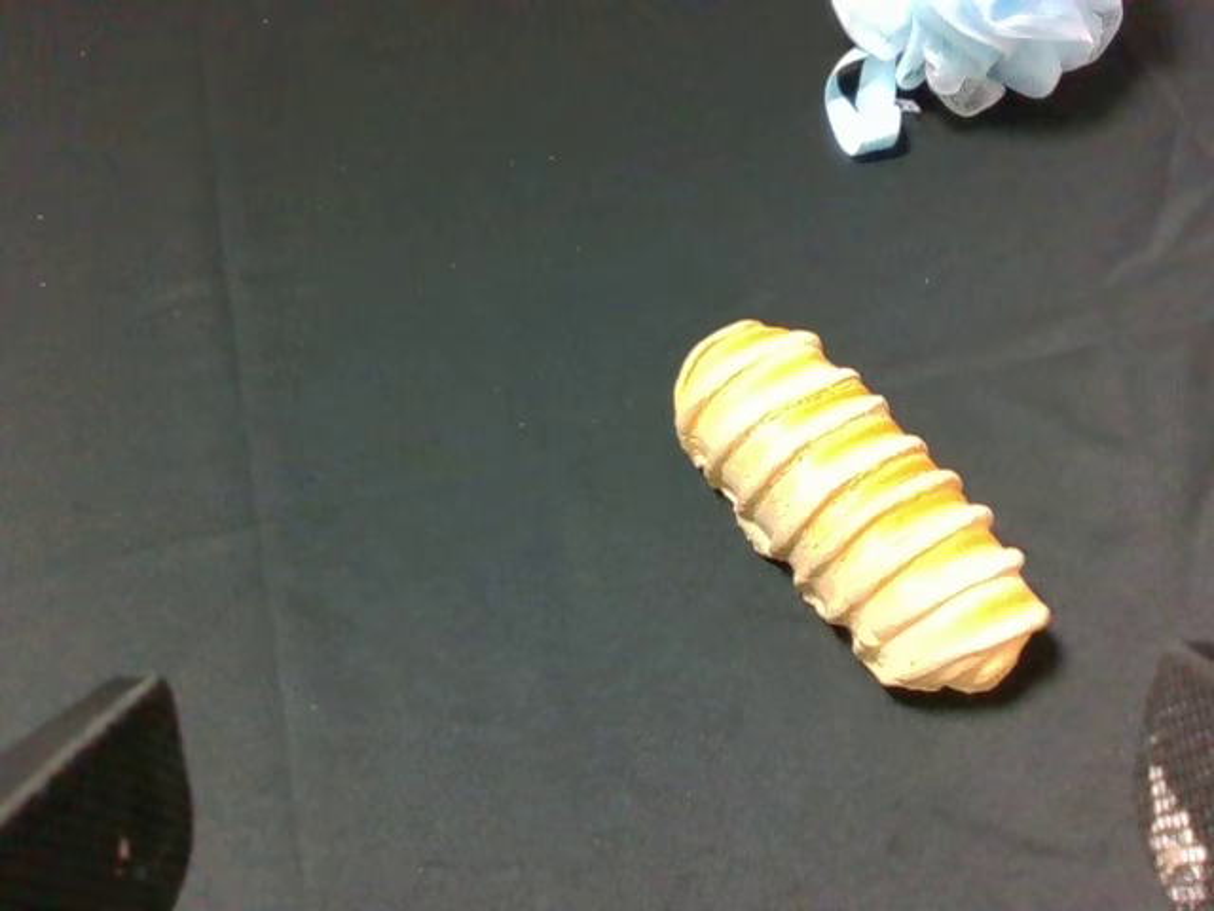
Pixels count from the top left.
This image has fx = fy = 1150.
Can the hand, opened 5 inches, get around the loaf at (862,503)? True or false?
True

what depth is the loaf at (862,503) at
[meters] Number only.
0.356

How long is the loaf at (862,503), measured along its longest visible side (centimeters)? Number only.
14.6

